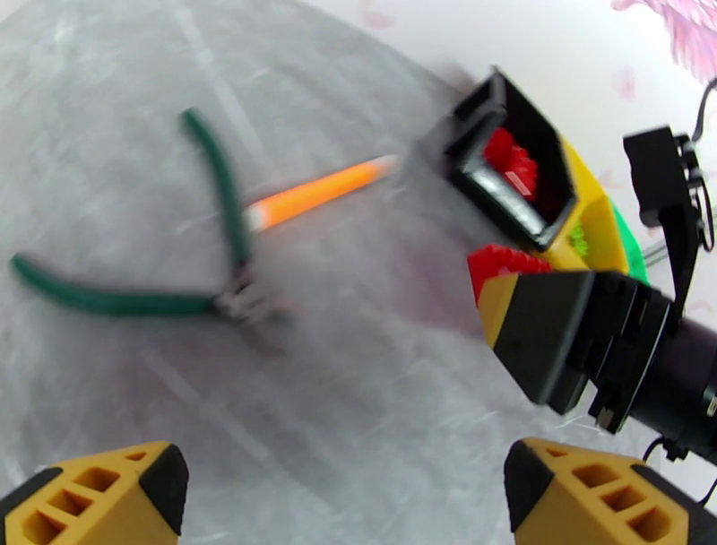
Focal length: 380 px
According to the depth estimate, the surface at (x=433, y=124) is 35.6 centimeters from the camera.
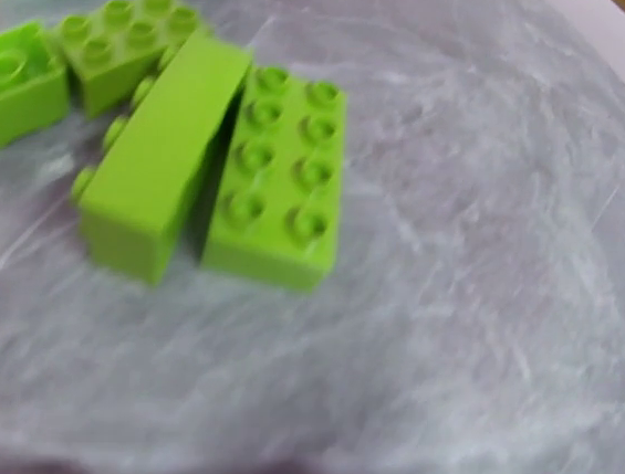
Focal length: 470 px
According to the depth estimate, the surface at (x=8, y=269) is 10.3 centimeters from the camera.
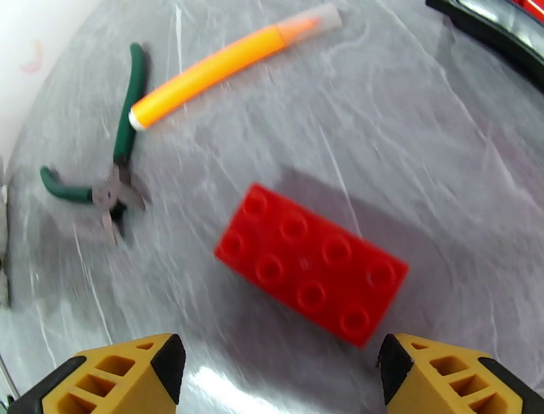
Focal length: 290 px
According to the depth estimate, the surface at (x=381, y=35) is 12.6 centimeters from the camera.
